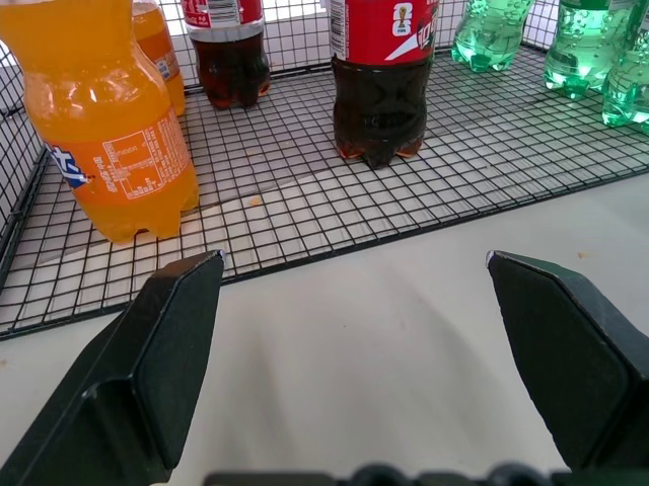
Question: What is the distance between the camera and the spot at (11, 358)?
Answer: 6.8 in

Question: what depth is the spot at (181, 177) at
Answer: 8.2 in

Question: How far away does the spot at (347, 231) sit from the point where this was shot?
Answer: 8.7 in

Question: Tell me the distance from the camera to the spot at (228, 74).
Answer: 12.1 in

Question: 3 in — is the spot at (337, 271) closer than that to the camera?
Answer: no

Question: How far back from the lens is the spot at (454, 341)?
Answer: 6.7 in

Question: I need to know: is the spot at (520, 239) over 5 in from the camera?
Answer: yes

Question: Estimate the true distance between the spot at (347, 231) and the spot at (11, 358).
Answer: 6.6 in

